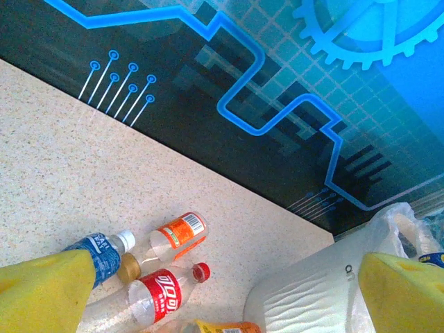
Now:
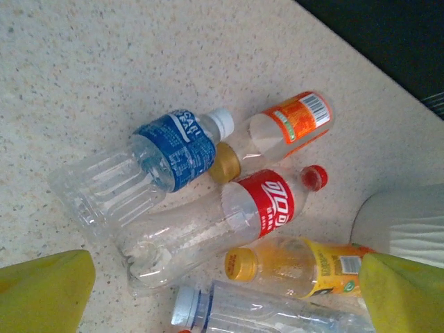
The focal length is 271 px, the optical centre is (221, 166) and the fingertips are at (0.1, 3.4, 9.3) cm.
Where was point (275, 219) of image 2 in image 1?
[166, 303]
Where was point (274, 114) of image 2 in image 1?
[163, 230]
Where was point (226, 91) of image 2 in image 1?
[132, 218]
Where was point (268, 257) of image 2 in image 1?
out of view
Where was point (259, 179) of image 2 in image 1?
[154, 275]
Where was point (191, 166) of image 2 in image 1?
[102, 269]
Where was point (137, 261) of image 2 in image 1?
out of view
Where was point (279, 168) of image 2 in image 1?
[173, 267]
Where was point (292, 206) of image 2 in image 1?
[179, 292]
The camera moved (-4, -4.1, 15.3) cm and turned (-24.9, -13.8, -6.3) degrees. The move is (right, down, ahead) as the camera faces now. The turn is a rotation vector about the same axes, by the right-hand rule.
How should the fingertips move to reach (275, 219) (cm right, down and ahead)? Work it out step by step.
In image 1: (166, 303)
Lens distortion: small
With the camera's turn undone = (166, 303) rotated by (24.9, 13.8, 6.3) degrees = (228, 171)
Disparity in y = 171 − 219 = -48 px
Pixels from centre = 171 − 166 = 5 px
Depth = (focal length × move down − pixels from centre × move ahead) ÷ disparity = (271 × (-4.1) − 5 × 15.3) ÷ (-48) = (-1111.1 − 76.5) ÷ (-48) = -1187.6 ÷ (-48) = 24.7 cm
Right of the camera = (x − centre x) × depth ÷ focal length = (275 − 221) × 24.7 ÷ 271 = 4.9 cm
Down from the camera = (y − centre y) × depth ÷ focal length = (219 − 166) × 24.7 ÷ 271 = 4.8 cm
Offset = (right, down, depth) − fingertips = (4.9, 4.8, 24.7) − (0.1, 3.4, 9.3) = (4.8, 1.4, 15.4) cm
Would closing now pinch that exact spot? no
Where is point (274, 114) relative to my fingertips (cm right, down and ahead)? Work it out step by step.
In image 1: (163, 230)
Lens distortion: small
With the camera's turn undone = (163, 230) rotated by (24.9, 13.8, 6.3) degrees = (230, 107)
Disparity in x = 230 − 274 = -44 px
Pixels from centre = 230 − 221 = 9 px
Depth = (focal length × move right − pixels from centre × move ahead) ÷ disparity = (271 × (-4) − 9 × 15.3) ÷ (-44) = (-1084 − 137.7) ÷ (-44) = -1221.7 ÷ (-44) = 27.8 cm
Right of the camera = (x − centre x) × depth ÷ focal length = (274 − 221) × 27.8 ÷ 271 = 5.4 cm
Down from the camera = (y − centre y) × depth ÷ focal length = (114 − 166) × 27.8 ÷ 271 = -5.3 cm
Offset = (right, down, depth) − fingertips = (5.4, -5.3, 27.8) − (0.1, 3.4, 9.3) = (5.3, -8.7, 18.5) cm
Would closing now pinch that exact spot? no
